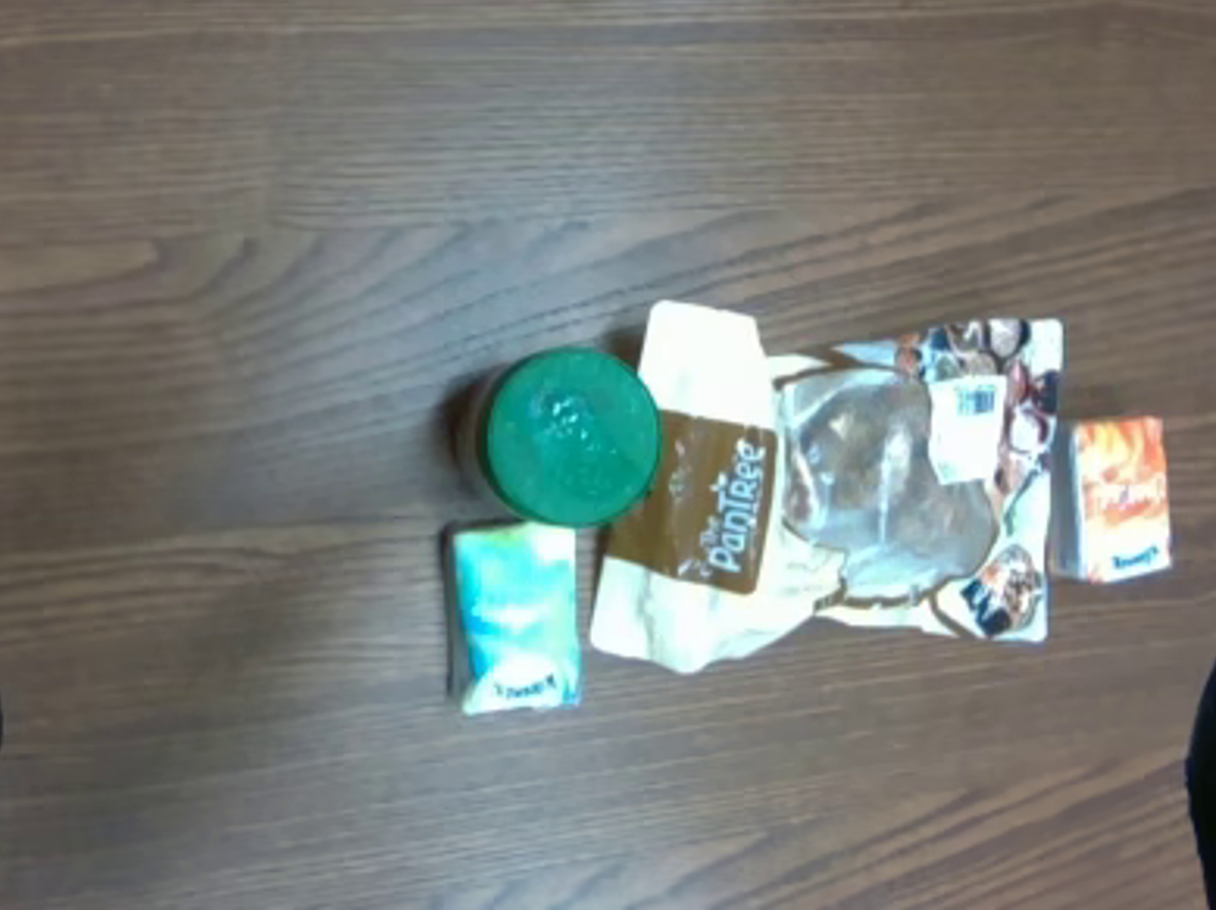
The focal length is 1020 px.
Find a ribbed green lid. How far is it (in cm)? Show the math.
Location: (567, 423)
Opposite edges: (482, 436), (658, 436)
Size in pixels = 658 − 482 = 176 px
Actual size ≈ 6.5 cm
Distance from the camera = focal length × actual size ÷ size in pixels = 1020 × 6.5 ÷ 176 = 37.7 cm
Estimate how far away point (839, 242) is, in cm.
49.4
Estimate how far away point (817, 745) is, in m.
0.469
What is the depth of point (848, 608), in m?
0.466
